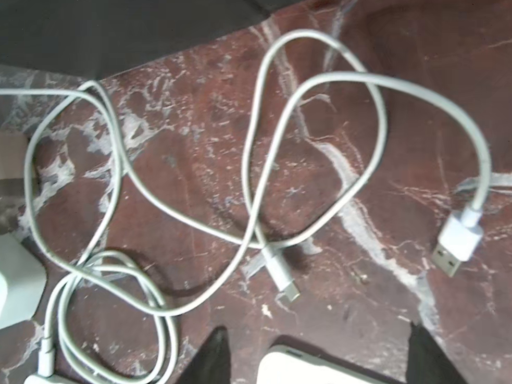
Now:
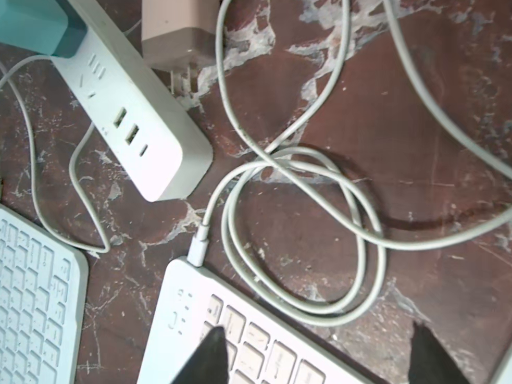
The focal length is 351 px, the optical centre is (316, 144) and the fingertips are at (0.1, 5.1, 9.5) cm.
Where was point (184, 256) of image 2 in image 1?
[35, 371]
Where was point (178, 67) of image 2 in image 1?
out of view
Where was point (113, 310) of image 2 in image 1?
out of view
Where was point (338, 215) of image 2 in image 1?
[135, 302]
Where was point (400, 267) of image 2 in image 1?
[189, 327]
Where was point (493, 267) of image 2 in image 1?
[242, 307]
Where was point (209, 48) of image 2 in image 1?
[20, 190]
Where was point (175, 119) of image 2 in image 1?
[7, 253]
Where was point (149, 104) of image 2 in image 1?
out of view
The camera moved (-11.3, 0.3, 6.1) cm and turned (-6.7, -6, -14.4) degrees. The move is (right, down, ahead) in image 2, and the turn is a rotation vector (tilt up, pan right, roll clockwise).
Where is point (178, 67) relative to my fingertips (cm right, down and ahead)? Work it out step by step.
Same point in image 1: out of view, so can't triangulate
Estimated depth ≈ 20.5 cm
Right of the camera ≈ -8.0 cm
Down from the camera ≈ -4.2 cm
From the fingertips = (right, down, depth) − fingertips = (-8.0, -4.2, 20.5) − (0.1, 5.1, 9.5) = (-8.1, -9.3, 11.0) cm
Is that point where the fingertips would close? no
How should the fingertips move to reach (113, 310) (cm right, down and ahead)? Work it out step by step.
Same point in image 1: out of view, so can't triangulate
Estimated depth ≈ 24.9 cm
Right of the camera ≈ -14.4 cm
Down from the camera ≈ 11.0 cm
From the fingertips = (right, down, depth) − fingertips = (-14.4, 11.0, 24.9) − (0.1, 5.1, 9.5) = (-14.5, 5.9, 15.4) cm
Is that point where the fingertips would close? no
